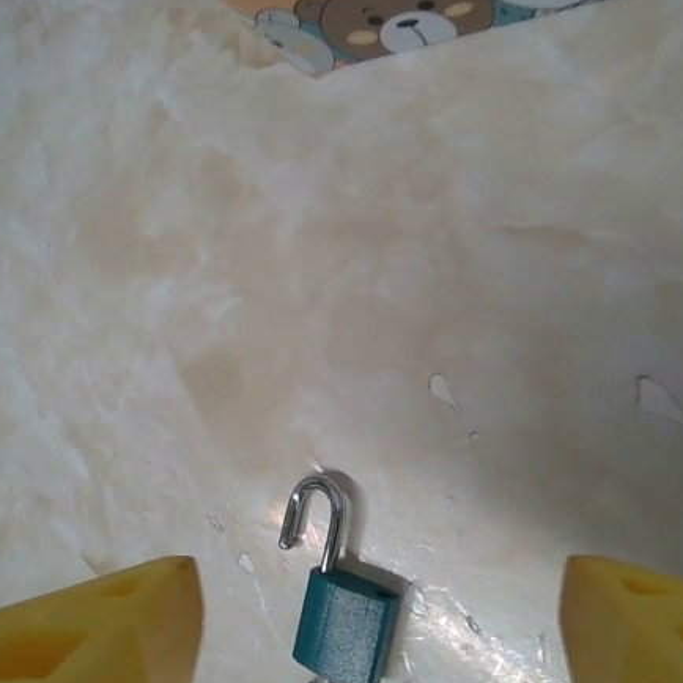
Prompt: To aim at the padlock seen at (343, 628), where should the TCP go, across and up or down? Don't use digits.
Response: Left one centimetre and down six centimetres.

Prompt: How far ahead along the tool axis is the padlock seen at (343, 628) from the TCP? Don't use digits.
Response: Four centimetres.

